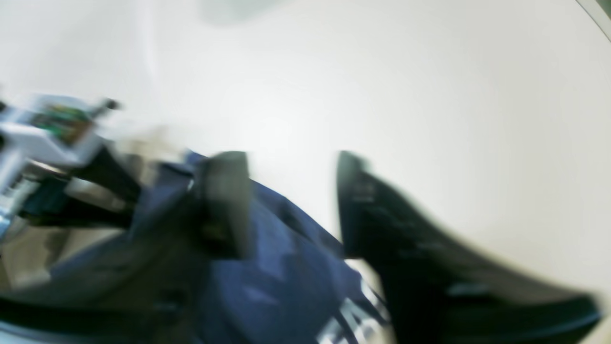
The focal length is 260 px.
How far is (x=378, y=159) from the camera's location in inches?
9.82

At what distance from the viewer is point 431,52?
0.282m

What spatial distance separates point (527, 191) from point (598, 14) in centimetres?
24.9

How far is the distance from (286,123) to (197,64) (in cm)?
11.4

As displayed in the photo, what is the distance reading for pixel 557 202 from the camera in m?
0.247

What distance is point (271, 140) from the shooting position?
0.820 ft

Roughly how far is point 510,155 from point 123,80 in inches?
15.73

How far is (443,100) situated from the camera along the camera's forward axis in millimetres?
269

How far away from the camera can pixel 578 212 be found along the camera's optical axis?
0.245 m

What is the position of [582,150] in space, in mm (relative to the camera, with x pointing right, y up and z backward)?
(280, 22, -260)

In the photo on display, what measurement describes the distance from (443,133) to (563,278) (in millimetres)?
166

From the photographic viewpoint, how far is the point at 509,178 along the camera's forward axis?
9.95 inches

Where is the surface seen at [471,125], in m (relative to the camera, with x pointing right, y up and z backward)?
(0.169, 0.048, -0.266)

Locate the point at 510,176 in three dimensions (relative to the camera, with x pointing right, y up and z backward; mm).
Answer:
(199, -3, -253)

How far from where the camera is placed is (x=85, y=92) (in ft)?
0.866

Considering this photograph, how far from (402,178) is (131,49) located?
307 millimetres

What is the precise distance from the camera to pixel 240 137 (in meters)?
0.251

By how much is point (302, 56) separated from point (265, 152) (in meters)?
0.114
